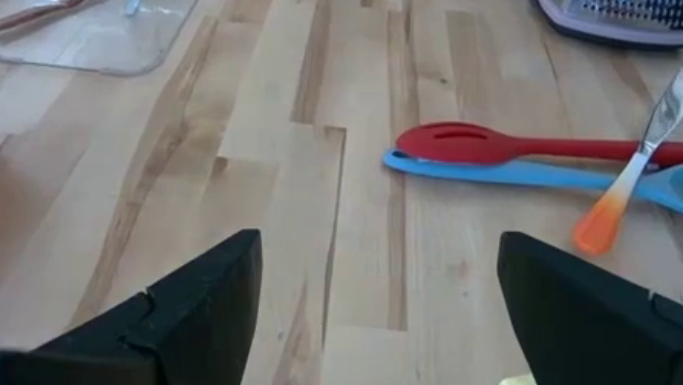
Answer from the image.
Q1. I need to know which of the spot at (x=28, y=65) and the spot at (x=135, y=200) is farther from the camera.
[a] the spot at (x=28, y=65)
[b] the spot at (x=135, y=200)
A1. [a] the spot at (x=28, y=65)

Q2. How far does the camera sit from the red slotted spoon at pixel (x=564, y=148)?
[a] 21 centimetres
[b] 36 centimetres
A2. [b] 36 centimetres

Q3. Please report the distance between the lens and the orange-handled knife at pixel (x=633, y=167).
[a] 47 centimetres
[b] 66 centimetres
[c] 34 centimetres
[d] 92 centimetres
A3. [c] 34 centimetres

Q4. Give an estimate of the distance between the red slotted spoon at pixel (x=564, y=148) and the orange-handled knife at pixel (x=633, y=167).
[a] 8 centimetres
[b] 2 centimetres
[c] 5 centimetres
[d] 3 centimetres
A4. [c] 5 centimetres

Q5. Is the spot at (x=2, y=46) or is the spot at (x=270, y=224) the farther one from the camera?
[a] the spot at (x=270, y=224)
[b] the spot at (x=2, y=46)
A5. [b] the spot at (x=2, y=46)

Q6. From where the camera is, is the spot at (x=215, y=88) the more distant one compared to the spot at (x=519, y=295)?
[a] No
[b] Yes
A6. [b] Yes

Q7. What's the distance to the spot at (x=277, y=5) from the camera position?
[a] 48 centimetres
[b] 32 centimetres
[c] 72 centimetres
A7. [a] 48 centimetres

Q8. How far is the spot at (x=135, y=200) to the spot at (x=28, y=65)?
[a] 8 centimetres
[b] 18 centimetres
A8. [b] 18 centimetres

